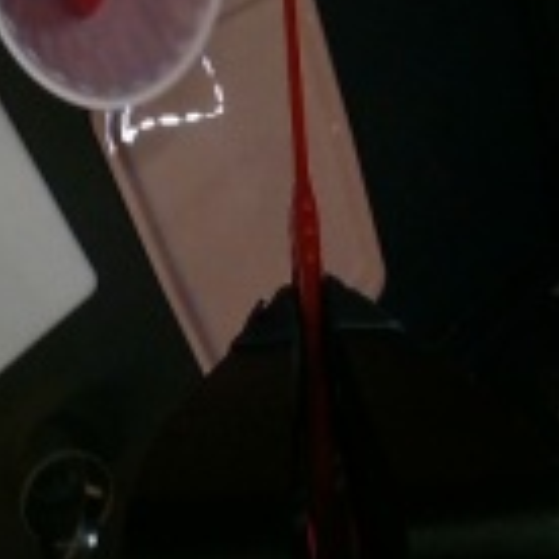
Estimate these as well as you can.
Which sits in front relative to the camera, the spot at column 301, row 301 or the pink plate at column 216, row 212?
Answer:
spot at column 301, row 301
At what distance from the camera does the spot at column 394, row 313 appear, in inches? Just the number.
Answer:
21.1
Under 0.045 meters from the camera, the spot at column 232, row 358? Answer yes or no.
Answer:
no
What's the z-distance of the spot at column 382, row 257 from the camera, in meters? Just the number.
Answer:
0.507
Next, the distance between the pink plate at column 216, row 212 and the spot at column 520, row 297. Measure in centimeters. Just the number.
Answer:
31.9
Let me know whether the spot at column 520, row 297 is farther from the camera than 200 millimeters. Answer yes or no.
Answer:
yes
